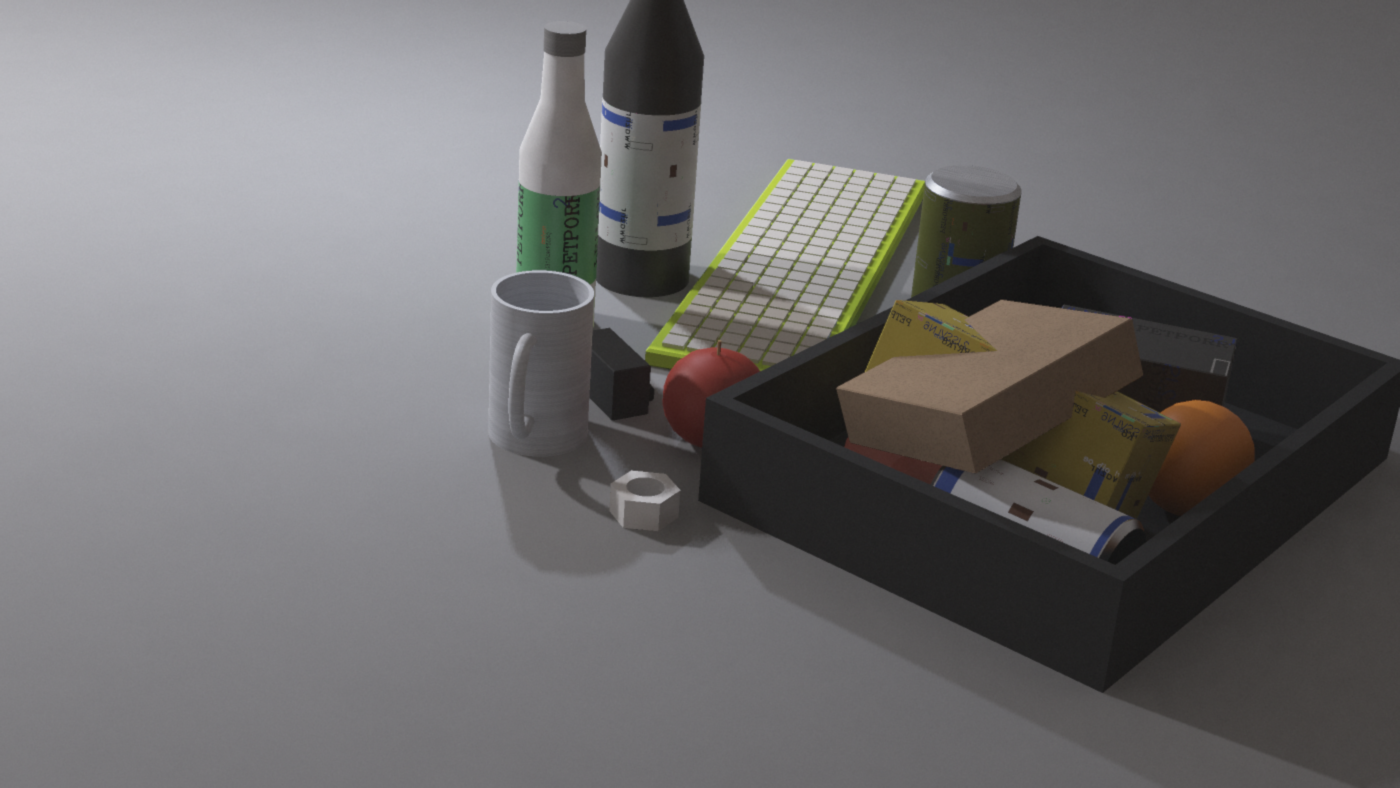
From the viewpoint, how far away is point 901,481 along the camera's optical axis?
121.2cm

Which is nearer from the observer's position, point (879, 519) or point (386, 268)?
point (879, 519)

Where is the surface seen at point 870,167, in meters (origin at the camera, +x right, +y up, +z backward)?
(0.158, 0.210, -1.898)

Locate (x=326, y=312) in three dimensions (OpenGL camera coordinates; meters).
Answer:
(-0.282, 0.061, -1.542)

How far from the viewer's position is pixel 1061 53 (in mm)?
2258

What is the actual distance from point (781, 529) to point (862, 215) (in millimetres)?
523

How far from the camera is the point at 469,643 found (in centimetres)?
116.5

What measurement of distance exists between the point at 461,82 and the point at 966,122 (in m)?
0.504

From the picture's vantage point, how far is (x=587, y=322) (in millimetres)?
1342

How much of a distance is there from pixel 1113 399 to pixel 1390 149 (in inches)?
35.99

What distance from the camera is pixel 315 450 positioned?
1.352 m

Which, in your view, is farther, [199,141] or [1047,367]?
[199,141]

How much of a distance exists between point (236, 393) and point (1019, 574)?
22.42 inches

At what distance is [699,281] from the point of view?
1.605 m

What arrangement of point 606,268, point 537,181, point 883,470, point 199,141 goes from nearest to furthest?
point 883,470
point 537,181
point 606,268
point 199,141

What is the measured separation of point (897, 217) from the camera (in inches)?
69.01

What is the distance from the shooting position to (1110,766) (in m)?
1.101
